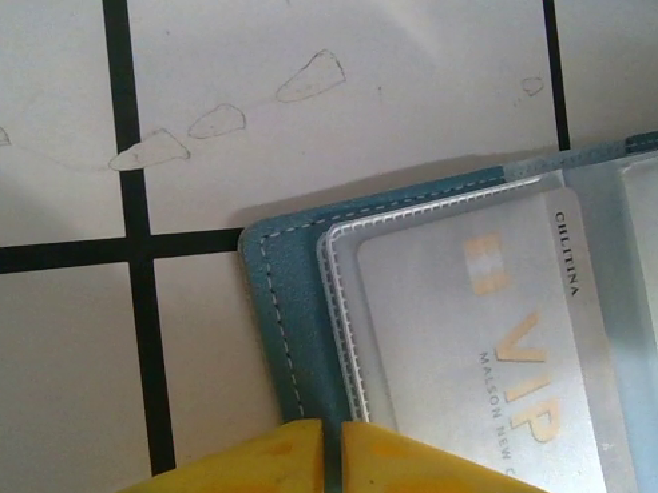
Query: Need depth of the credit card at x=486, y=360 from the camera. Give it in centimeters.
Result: Around 10.4 centimeters.
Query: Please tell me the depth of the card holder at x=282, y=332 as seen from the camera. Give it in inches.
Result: Around 3.6 inches.
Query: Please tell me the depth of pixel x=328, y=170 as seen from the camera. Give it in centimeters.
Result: Around 10.1 centimeters.
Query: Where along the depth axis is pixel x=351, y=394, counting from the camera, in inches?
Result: Around 3.7 inches.
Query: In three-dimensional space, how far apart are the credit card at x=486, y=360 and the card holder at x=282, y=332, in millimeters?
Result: Around 41 millimeters.
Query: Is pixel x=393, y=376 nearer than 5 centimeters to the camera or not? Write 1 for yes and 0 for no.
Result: 0
